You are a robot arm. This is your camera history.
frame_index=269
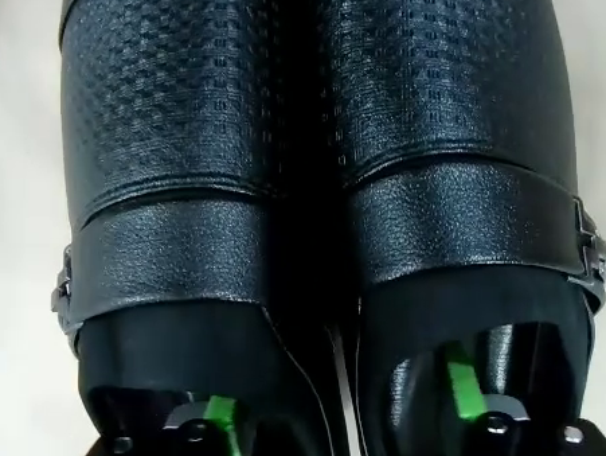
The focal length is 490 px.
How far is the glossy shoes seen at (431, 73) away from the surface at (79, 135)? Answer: 9.1cm
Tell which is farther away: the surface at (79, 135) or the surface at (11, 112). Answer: the surface at (11, 112)
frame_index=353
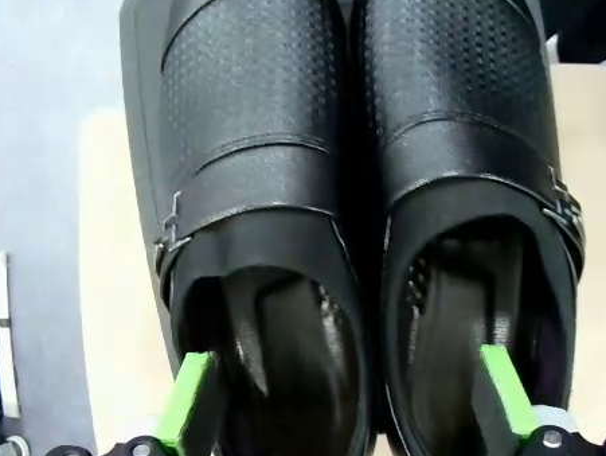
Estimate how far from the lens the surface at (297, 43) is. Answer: 16.6cm
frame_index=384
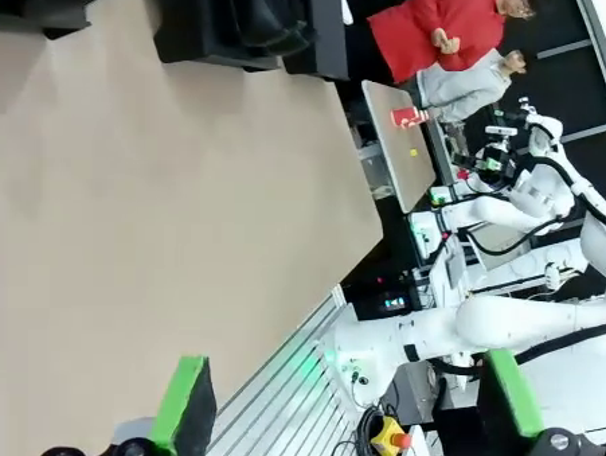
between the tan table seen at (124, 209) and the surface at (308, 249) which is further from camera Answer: the surface at (308, 249)
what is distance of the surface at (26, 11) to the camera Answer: 29.3cm
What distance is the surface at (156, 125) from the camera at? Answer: 52.6cm
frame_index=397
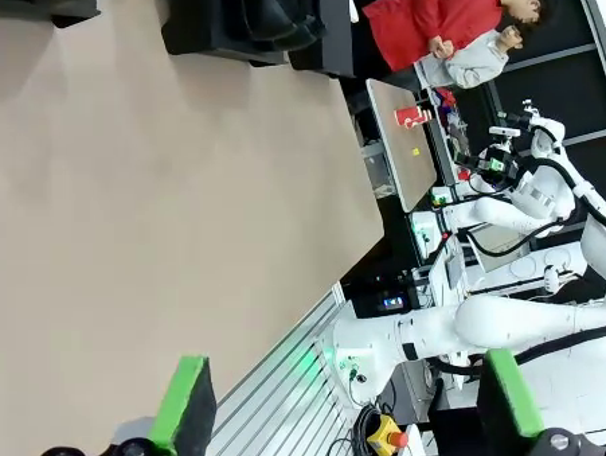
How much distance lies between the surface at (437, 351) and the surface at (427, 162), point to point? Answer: 225.8cm
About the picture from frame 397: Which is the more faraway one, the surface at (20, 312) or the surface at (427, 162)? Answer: the surface at (427, 162)
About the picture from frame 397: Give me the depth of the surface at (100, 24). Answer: 45.2cm
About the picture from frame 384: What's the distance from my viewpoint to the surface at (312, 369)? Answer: 98.3cm
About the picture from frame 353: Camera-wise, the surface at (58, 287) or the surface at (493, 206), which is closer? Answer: the surface at (493, 206)
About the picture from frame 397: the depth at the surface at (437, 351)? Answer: 99.5cm
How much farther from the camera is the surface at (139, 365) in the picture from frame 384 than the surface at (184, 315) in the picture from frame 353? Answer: 26.5cm
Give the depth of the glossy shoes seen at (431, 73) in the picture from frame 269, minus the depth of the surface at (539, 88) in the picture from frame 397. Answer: -430.1cm
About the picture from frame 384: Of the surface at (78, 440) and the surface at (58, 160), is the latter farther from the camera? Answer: yes
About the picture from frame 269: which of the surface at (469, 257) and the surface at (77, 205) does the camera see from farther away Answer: the surface at (77, 205)
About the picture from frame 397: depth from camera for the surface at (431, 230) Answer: 220.2cm
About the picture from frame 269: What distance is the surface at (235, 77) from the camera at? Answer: 11.4cm
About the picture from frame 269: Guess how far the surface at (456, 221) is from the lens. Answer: 9.7cm
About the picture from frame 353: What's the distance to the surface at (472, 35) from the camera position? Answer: 15.6cm
